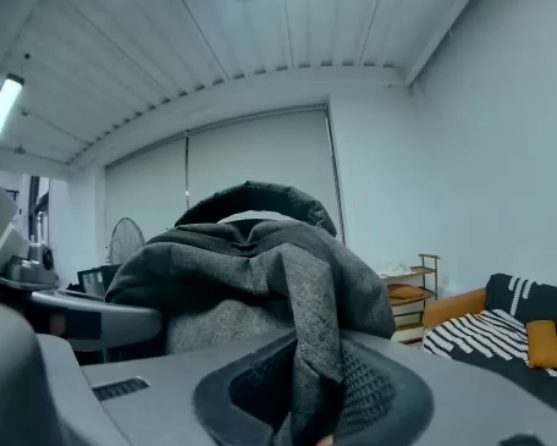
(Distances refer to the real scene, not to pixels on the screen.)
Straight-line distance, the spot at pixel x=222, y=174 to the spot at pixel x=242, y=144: 0.48 meters.
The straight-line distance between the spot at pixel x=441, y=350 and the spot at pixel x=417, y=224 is 1.43 meters.
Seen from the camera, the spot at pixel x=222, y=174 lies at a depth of 2.54 meters.
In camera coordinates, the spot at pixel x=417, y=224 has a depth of 1.81 meters.
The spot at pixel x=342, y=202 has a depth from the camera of 2.09 meters.
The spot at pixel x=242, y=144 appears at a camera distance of 2.52 meters.
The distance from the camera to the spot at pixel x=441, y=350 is 0.82 meters.
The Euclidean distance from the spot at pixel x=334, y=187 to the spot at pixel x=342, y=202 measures 0.27 meters.
